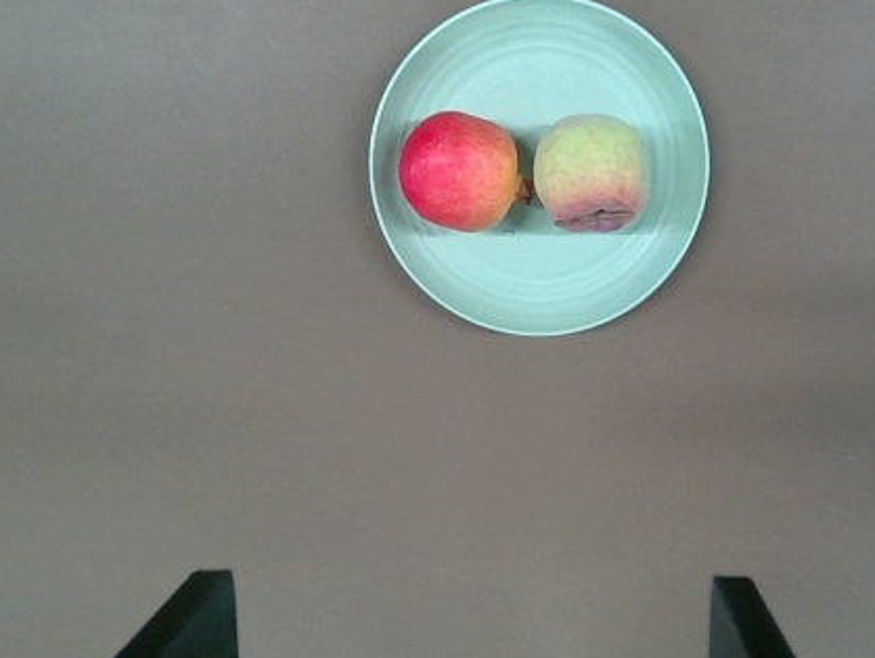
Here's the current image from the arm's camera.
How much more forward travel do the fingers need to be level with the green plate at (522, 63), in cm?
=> 40 cm
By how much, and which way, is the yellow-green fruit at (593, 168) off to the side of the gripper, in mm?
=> 48 mm to the right
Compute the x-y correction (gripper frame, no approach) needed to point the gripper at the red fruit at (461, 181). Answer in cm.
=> 3 cm to the left, 9 cm up
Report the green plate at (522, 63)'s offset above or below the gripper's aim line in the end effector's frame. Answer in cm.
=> 17 cm up
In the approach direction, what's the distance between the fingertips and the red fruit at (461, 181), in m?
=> 0.34 m
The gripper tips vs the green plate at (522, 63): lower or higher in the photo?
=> lower
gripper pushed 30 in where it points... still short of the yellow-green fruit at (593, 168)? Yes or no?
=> no
